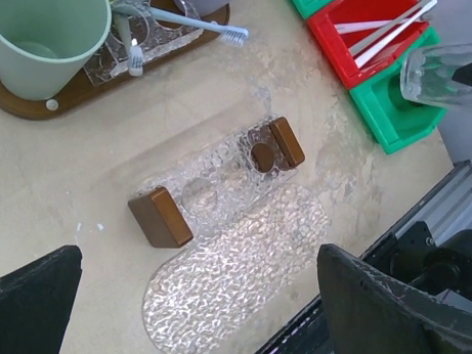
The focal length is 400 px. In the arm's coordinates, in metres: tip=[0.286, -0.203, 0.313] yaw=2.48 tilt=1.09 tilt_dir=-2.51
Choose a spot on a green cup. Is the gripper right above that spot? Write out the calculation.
Green cup: at (43, 4)
Spot straight below the gripper: (69, 259)
Error right in the picture ≈ -0.052 m
Error up in the picture ≈ 0.208 m
Picture right, in the arm's axes = (cos(yaw), sin(yaw)) = (cos(2.48), sin(2.48)) = (-0.789, 0.614)
Picture up, in the arm's axes = (-sin(yaw), cos(yaw)) = (-0.614, -0.789)
Move = error right × picture right + error up × picture up = -0.052 × (-0.789, 0.614) + 0.208 × (-0.614, -0.789) = (-0.087, -0.196) m
Target = tip + move = (0.286, -0.203) + (-0.087, -0.196) = (0.199, -0.399) m
Length of the move = √((-0.087)² + (-0.196)²) = 0.214 m
Lined up (within 0.02 m)? 0.214 ≥ 0.02, so no
